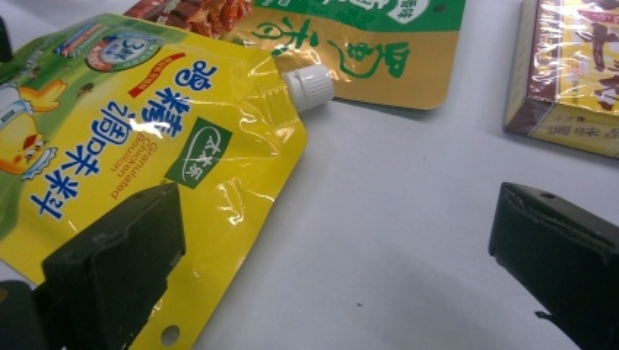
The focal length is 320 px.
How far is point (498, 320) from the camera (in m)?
0.12
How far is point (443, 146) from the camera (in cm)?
15.6
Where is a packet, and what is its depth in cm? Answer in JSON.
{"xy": [145, 105], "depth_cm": 15.3}
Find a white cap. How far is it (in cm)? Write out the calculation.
Location: (308, 80)
Opposite edges: (291, 93), (330, 78)
Apparent size = √((330 − 291)² + (93 − 78)²) = 42 px
True size ≈ 2.1 cm
Depth = focal length × true size ÷ apparent size = 320 × 2.1 ÷ 42 = 16.0 cm
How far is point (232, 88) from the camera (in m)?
0.15
